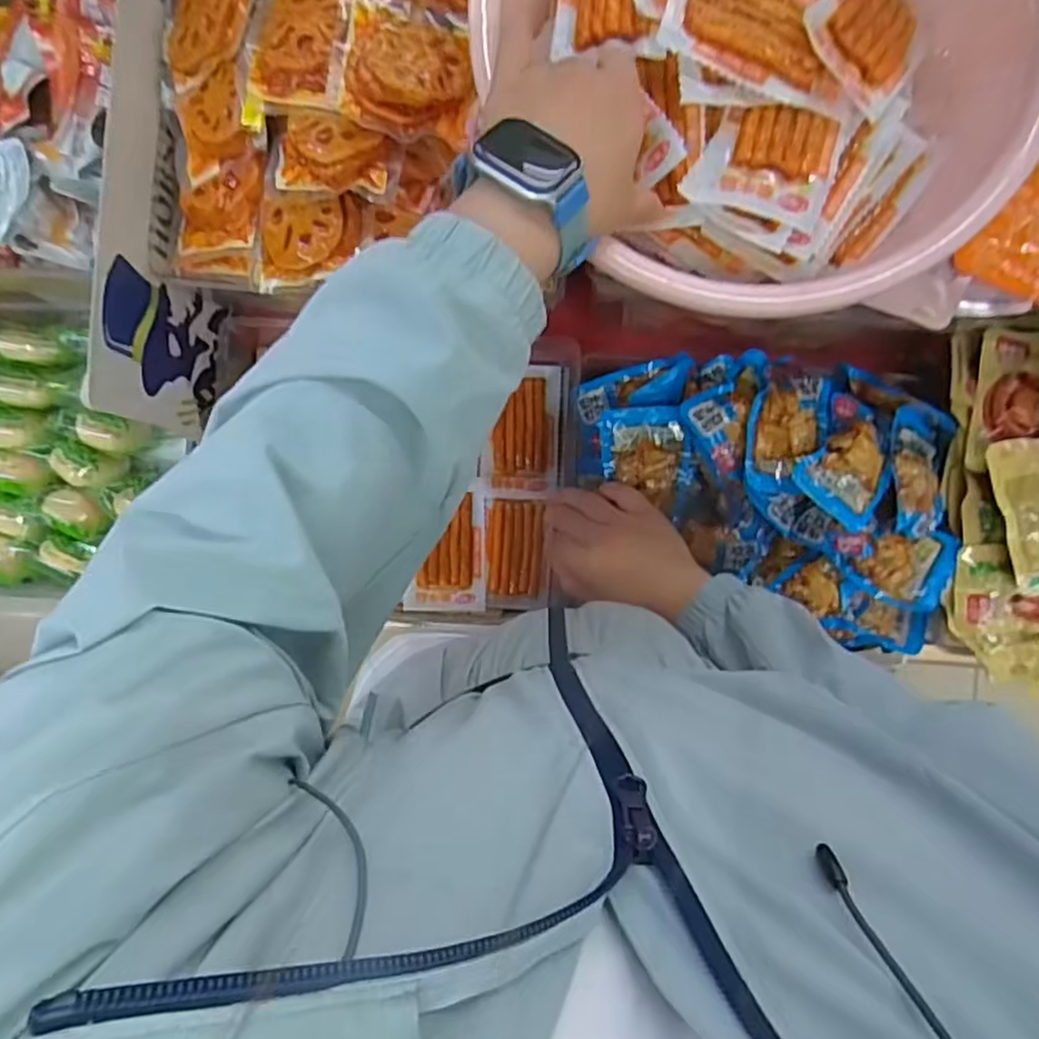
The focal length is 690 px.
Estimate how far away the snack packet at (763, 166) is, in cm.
40.2
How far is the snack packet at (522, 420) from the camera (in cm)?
62.1
